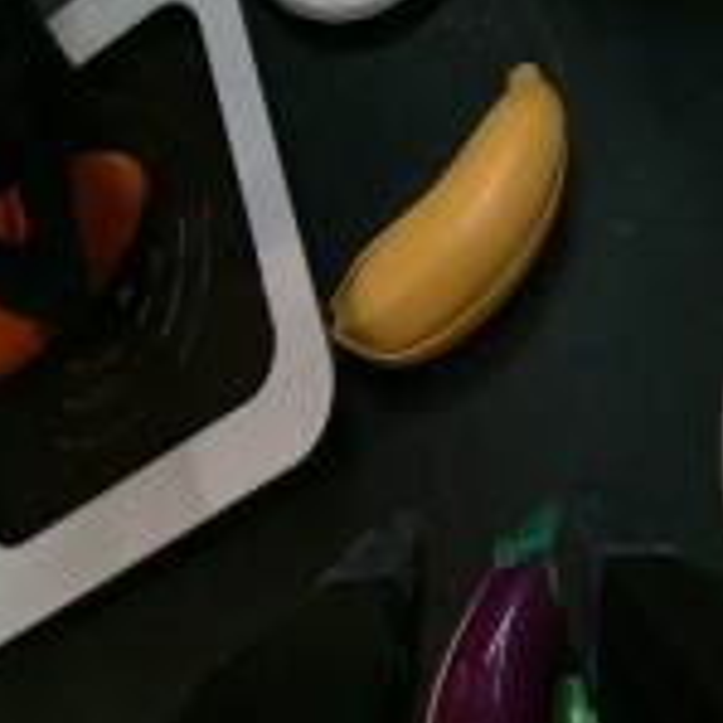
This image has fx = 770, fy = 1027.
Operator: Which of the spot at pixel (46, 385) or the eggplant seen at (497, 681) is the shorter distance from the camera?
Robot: the eggplant seen at (497, 681)
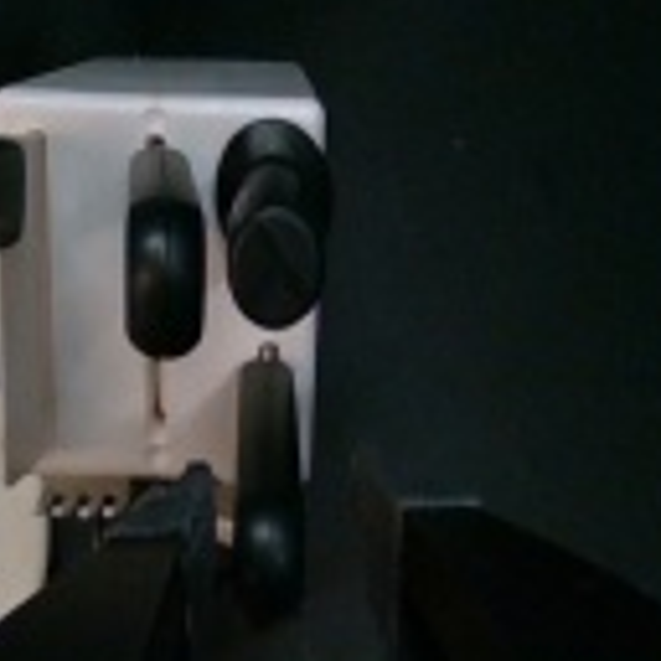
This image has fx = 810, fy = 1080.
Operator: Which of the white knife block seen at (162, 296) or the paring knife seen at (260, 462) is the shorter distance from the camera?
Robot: the white knife block
